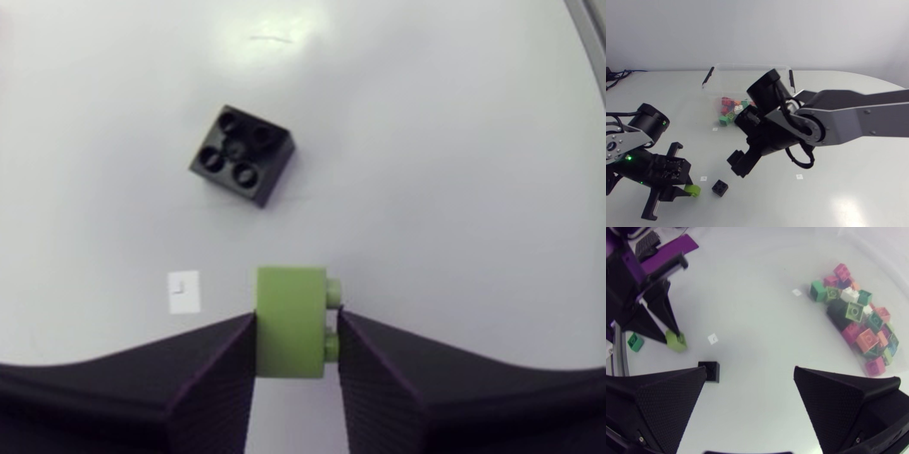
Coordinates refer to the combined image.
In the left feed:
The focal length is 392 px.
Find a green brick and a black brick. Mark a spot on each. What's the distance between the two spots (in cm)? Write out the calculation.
Green brick: at (291, 310), depth ≈ 10.5 cm
Black brick: at (240, 156), depth ≈ 15.3 cm
Offset in the image plane ≈ 5.4 cm
Depth offset = 15.3 − 10.5 = 4.8 cm
Total distance = √(offset in the image plane² + depth offset²) = √(5.4² + 4.8²) = 7.2 cm
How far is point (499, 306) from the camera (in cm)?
14.8
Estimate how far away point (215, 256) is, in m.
0.17
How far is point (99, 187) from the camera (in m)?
0.18
